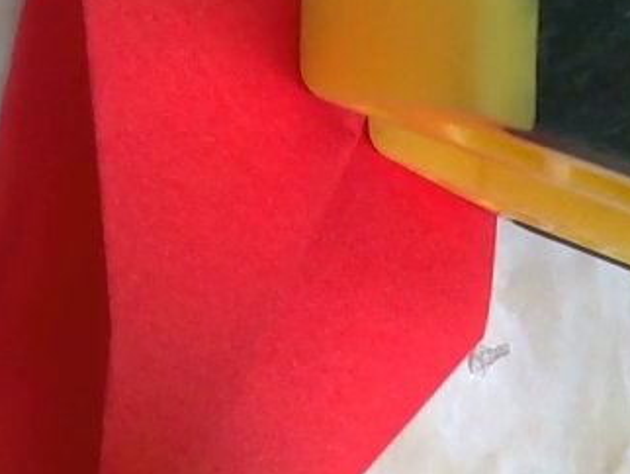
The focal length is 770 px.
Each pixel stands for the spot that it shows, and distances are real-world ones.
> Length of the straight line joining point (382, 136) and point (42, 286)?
Approximately 2.1in.
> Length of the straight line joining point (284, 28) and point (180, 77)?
Approximately 0.7in.
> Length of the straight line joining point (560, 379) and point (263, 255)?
Approximately 3.6in.
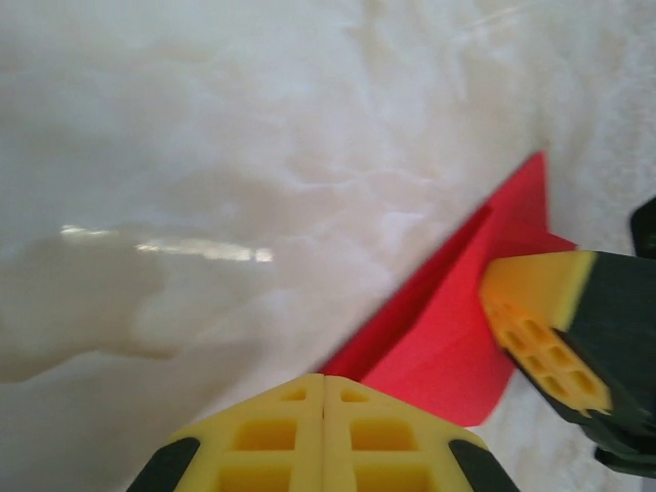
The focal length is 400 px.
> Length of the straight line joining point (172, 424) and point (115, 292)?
Approximately 1.3in.
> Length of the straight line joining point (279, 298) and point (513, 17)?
Approximately 6.3in.
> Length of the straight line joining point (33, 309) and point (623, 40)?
Approximately 14.2in.
